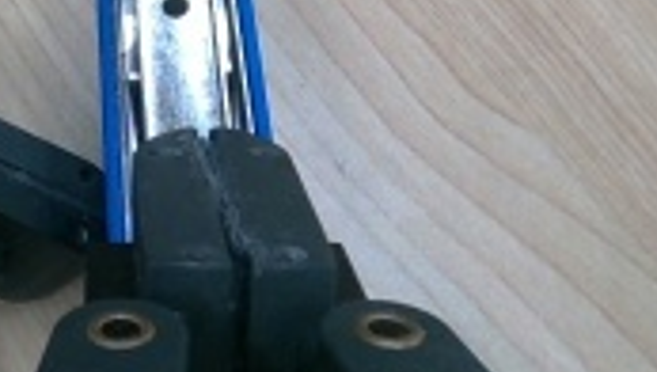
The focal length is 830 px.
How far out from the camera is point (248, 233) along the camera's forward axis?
80mm

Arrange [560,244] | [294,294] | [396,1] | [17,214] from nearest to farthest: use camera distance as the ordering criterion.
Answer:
[294,294], [17,214], [560,244], [396,1]

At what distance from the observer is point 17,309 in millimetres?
140

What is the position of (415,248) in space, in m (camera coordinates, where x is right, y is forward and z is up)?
(0.015, 0.156, -0.011)

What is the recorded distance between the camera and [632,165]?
17.0cm

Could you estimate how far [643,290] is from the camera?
0.159 meters

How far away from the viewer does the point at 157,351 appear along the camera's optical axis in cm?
6.8

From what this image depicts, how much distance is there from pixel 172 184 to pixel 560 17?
122 millimetres

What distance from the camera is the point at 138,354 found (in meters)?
0.067

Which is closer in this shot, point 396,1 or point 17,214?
point 17,214

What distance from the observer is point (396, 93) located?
0.563ft

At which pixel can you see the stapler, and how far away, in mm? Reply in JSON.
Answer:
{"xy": [184, 28], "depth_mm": 111}

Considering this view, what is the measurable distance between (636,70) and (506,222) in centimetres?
4.5

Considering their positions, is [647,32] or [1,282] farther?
[647,32]

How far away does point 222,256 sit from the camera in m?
0.078

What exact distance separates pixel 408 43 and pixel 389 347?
114 mm

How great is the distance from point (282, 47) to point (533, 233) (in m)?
0.060

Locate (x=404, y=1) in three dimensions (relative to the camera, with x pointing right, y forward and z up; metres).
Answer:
(0.015, 0.183, 0.039)
